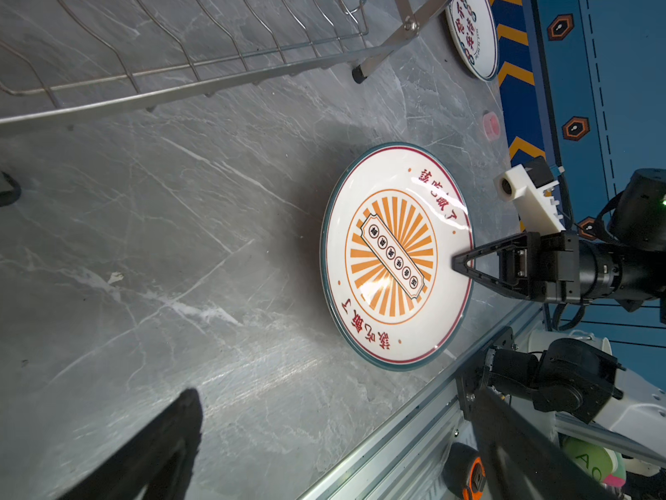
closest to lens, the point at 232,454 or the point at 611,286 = point at 232,454
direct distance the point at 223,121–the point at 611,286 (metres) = 0.398
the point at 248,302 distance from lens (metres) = 0.224
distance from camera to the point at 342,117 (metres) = 0.301
